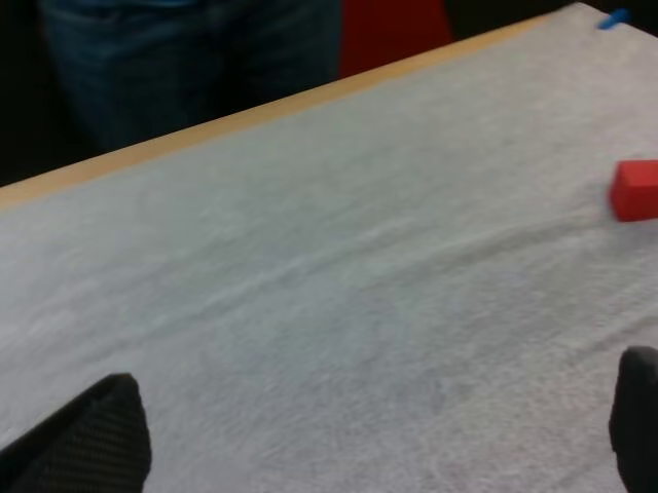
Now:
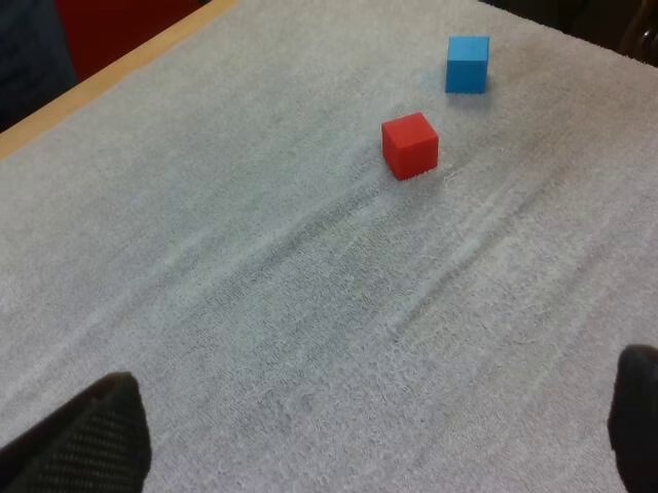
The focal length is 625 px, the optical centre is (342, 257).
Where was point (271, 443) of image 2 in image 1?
[420, 414]
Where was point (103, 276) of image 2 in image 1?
[313, 232]
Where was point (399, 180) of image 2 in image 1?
[619, 220]
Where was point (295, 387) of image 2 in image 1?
[457, 374]
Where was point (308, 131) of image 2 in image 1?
[536, 158]
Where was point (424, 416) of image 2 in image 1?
[583, 442]
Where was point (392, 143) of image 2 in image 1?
[623, 181]
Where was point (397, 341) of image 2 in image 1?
[573, 365]
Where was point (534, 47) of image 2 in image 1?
out of view
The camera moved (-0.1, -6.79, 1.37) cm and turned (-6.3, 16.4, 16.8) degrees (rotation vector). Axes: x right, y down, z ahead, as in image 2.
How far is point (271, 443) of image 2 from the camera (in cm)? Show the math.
In image 1: (420, 414)
Lens distortion: small
With the camera's turn undone = (420, 414) rotated by (6.3, -16.4, -16.8) degrees = (274, 340)
Disparity in y = 340 - 443 = -103 px
Pixels from centre = 340 - 257 = 83 px
Depth = (focal length × move down - pixels from centre × move ahead) / disparity = (625 × (-6.79) - 83 × 1.37) / (-103) = (-4243.75 - 113.71) / (-103) = -4357.46 / (-103) = 42.3 cm
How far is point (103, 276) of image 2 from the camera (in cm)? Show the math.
In image 1: (313, 232)
Lens distortion: small
With the camera's turn undone = (313, 232) rotated by (6.3, -16.4, -16.8) degrees = (110, 197)
Disparity in y = 197 - 276 = -79 px
Pixels from centre = 197 - 257 = -60 px
Depth = (focal length × move down - pixels from centre × move ahead) / disparity = (625 × (-6.79) - (-60) × 1.37) / (-79) = (-4243.75 - (-82.2)) / (-79) = -4161.55 / (-79) = 52.7 cm
